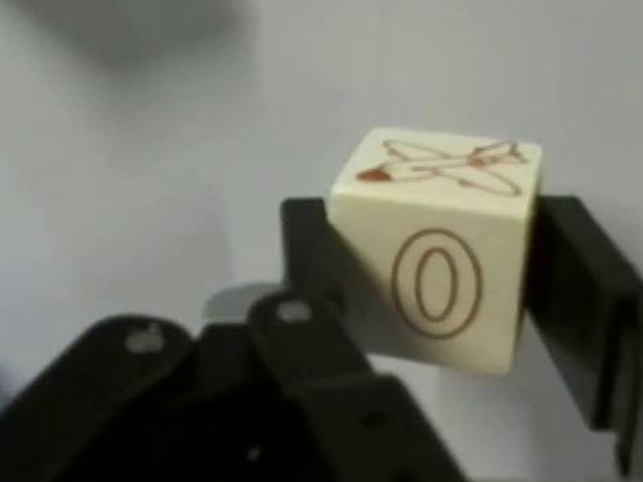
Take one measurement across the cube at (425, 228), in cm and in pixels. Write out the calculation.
Actual span ≈ 3.9 cm
Edge pixels: (408, 356), (439, 133)
Apparent span = √((439 - 408)² + (356 - 133)²) = 225 px
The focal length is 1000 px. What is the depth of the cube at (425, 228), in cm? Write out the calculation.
Depth = focal length × actual span / apparent span = 1000 × 3.9 / 225 = 17.3 cm
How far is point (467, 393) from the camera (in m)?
0.23
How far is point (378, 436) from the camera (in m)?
0.10
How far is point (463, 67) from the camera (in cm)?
19.7
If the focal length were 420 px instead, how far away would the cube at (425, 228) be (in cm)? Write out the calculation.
Depth = focal length × actual span / apparent span = 420 × 3.9 / 225 = 7.3 cm
